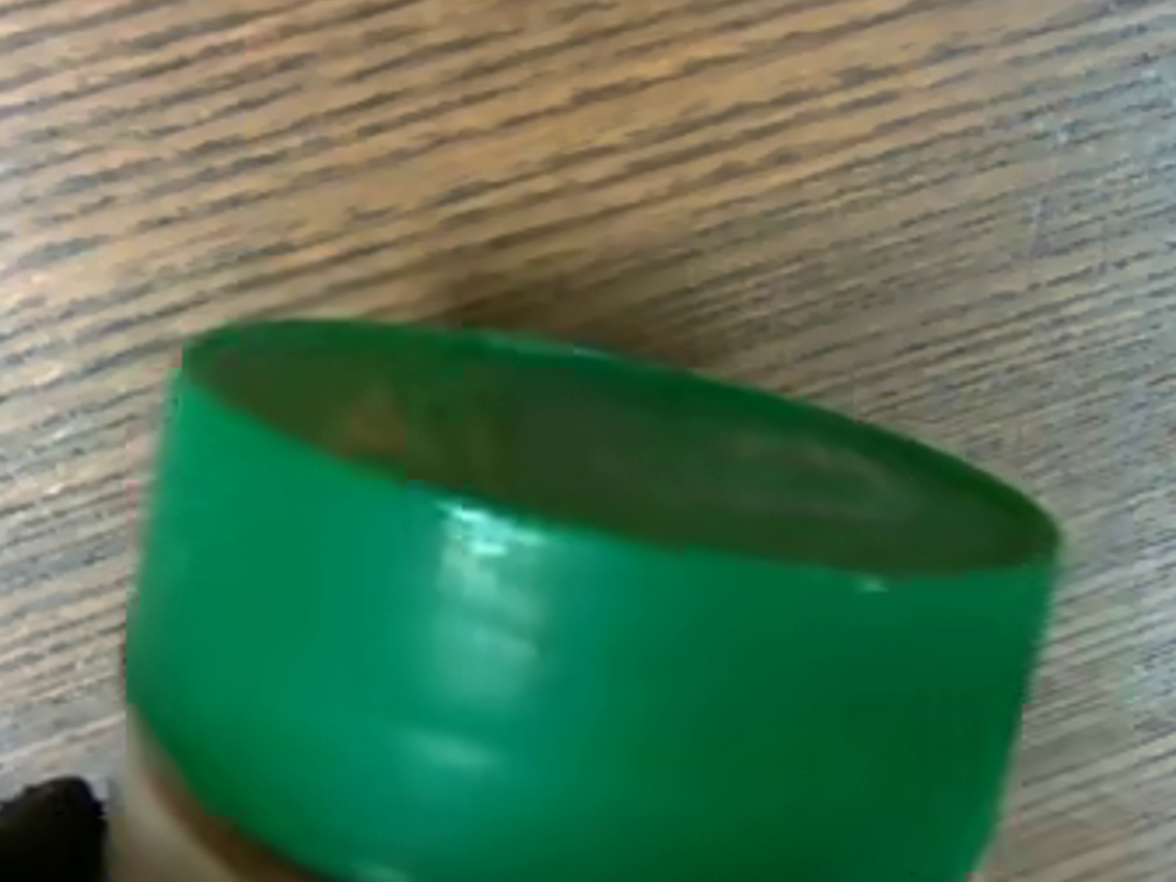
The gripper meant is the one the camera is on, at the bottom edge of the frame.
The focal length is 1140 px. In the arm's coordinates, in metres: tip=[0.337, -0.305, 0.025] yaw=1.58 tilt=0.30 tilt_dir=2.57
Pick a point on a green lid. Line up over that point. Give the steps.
Green lid: pixel (589, 624)
Spot straight below the gripper: (677, 841)
Error right in the image ~ -0.009 m
Error up in the image ~ 0.028 m
Image right, in the arm's axes = (cos(yaw), sin(yaw)) = (cos(1.58), sin(1.58)) = (-0.009, 1.000)
Image up, in the arm's axes = (-sin(yaw), cos(yaw)) = (-1.000, -0.009)
Move = error right * image right + error up * image up = -0.009 * (-0.009, 1.000) + 0.028 * (-1.000, -0.009) = (-0.028, -0.009) m
Goal = tip + move = (0.337, -0.305) + (-0.028, -0.009) = (0.309, -0.314) m
Distance to move = sqrt((-0.028)**2 + (-0.009)**2) = 0.029 m
Lined up already (within 0.02 m)? 0.029 >= 0.02, so no
